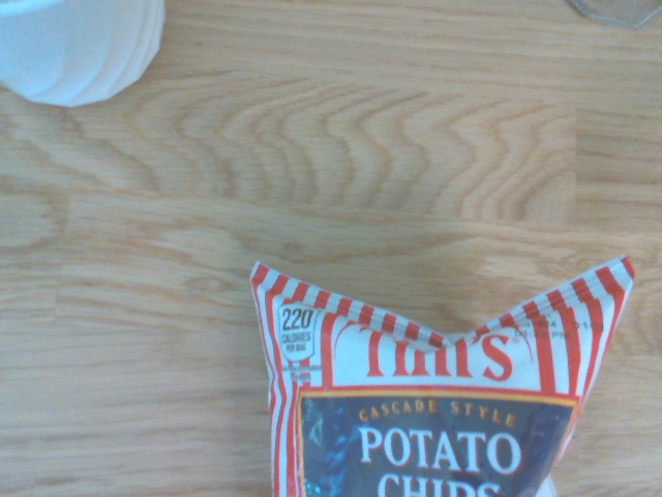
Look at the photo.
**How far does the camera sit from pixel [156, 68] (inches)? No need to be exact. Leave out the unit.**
10

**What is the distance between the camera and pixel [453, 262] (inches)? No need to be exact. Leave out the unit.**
10

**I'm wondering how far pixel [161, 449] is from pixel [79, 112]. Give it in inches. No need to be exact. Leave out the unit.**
5

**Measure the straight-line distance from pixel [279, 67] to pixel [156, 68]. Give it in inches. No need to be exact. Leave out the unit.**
2

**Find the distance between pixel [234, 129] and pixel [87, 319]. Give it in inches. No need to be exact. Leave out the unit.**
4

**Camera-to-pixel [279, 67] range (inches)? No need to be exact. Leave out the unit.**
10

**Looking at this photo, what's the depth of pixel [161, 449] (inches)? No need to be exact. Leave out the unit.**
9

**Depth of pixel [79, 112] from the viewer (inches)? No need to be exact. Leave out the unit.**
9

